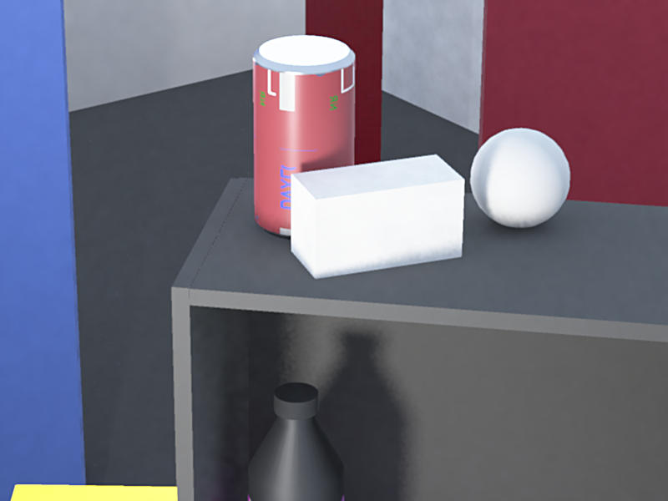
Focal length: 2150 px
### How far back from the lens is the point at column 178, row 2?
5.87 m

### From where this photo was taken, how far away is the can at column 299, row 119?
1.38 m

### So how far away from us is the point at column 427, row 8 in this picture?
5.69 m

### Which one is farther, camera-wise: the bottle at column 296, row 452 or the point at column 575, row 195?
The point at column 575, row 195

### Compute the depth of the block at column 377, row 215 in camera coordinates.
1.36 m

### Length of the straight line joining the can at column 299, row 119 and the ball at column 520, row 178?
0.15 m

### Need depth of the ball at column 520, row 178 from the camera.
1.40 m

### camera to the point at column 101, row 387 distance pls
4.33 m

